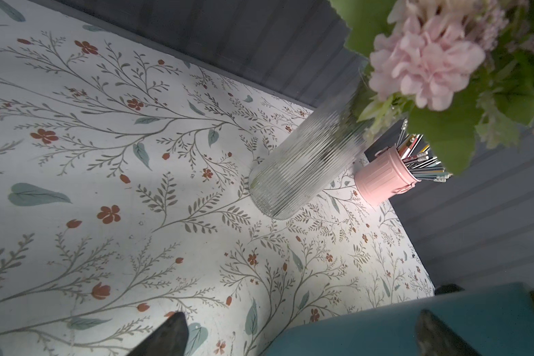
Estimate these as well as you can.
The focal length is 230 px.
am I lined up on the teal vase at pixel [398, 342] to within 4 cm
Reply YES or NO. NO
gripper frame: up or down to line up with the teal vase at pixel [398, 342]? Move the gripper down.
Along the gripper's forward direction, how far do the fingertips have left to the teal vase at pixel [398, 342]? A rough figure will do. Around 1 in to go.
